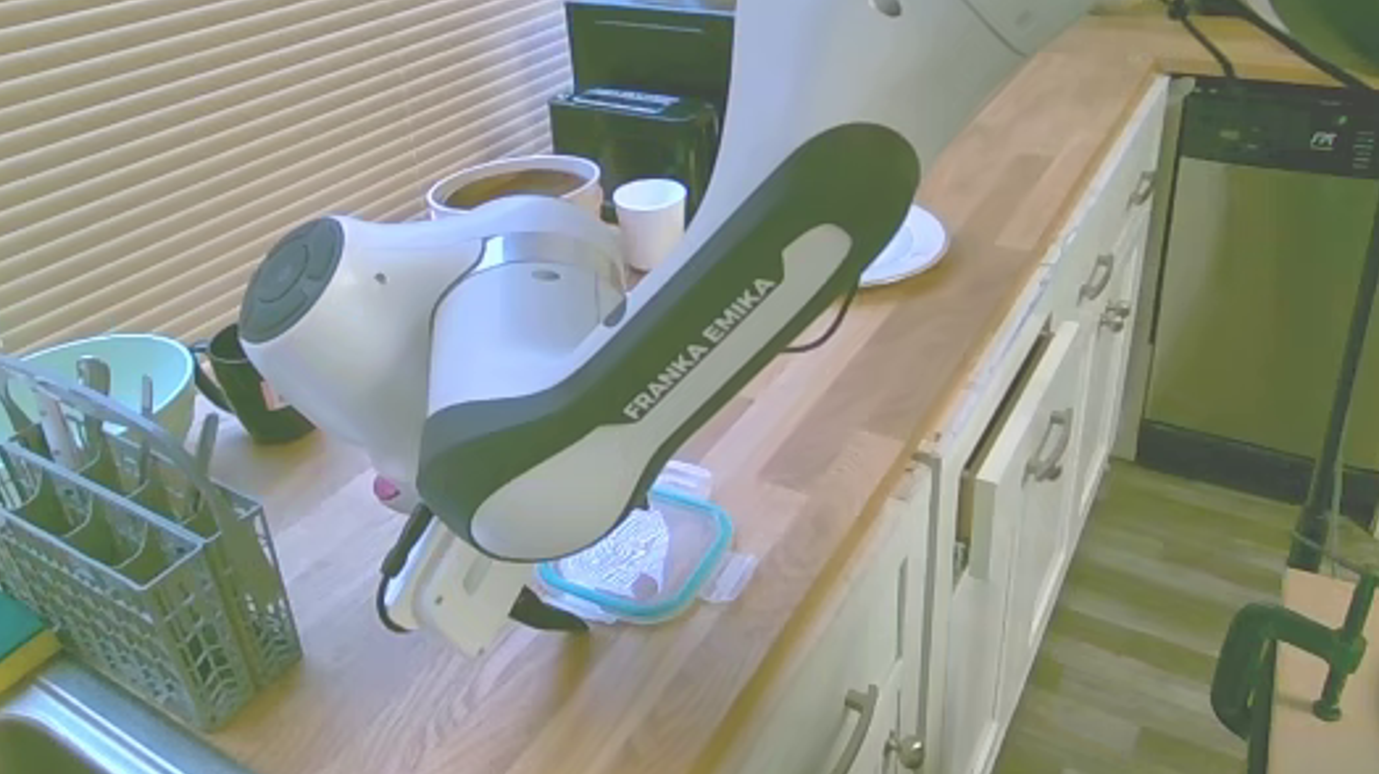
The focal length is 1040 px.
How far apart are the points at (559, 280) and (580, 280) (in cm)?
1.1
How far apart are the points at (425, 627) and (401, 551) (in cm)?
4.8
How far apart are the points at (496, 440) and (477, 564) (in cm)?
21.7
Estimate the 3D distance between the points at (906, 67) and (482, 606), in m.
0.410
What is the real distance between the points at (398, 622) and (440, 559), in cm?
4.1
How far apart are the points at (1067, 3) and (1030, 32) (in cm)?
1.5
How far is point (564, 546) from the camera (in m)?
0.445
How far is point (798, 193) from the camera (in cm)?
36.8
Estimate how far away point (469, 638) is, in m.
0.600
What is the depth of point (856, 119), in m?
0.370
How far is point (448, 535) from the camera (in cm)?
58.0
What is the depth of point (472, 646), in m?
0.603
